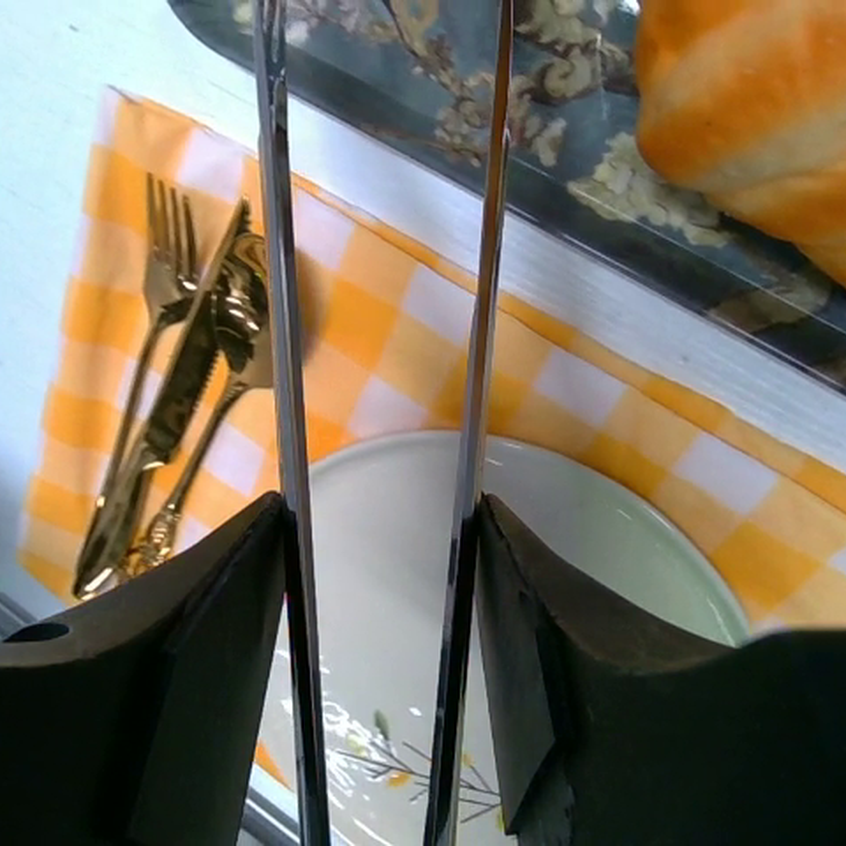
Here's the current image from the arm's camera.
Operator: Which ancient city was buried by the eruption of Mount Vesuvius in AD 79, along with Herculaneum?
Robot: The Roman city of Pompeii was buried by that eruption.
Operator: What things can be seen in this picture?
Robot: A plate, a fork, a knife and other gold-toned cutlery, a checked cloth, a floral tray, a bread or pastry item, and the gripper's metal prongs.
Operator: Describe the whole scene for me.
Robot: A wrist or gripper camera looks down at a table setting, with two long metal prongs held in black mounts in front of it. Below them are a pale plate with a plant design and a set of gold-toned cutlery, lying on a checked cloth. A golden-brown piece of bread or pastry sits on a dark floral tray at the upper right.
Operator: In this picture, how far from the camera is the golden ridged croissant seen at (834, 141)? Measure in metres. Tell me briefly.
Robot: It's roughly 0.125 m from the lens.
Operator: is the gripper right of the golden ridged croissant seen at (834, 141)
Yes or no?
Robot: no
Operator: Sideways distance, fingertips to the white plate seen at (640, 564)? Measure in metres. Tell me briefly.
Robot: Just about 0.080 m to the right.
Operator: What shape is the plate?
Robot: Round
